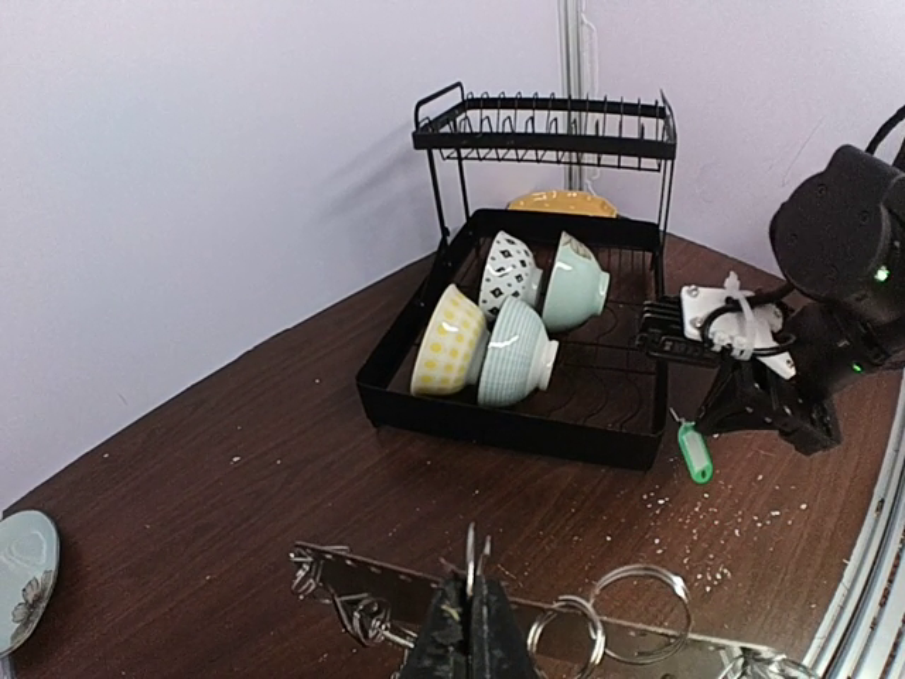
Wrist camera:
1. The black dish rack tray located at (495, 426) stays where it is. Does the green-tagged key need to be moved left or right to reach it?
left
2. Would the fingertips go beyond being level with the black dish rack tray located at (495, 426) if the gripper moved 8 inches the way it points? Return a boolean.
false
